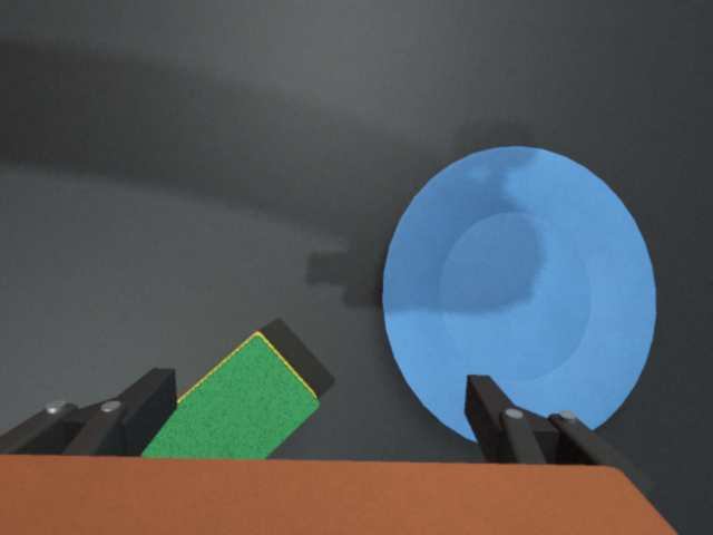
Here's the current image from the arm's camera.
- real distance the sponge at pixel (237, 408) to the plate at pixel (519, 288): 25.0 cm
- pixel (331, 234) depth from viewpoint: 35.2 cm
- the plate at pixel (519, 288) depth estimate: 37.9 cm
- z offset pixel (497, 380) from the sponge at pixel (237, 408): 7.5 cm
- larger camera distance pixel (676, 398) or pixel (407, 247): pixel (676, 398)
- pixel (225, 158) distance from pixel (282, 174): 4.5 cm
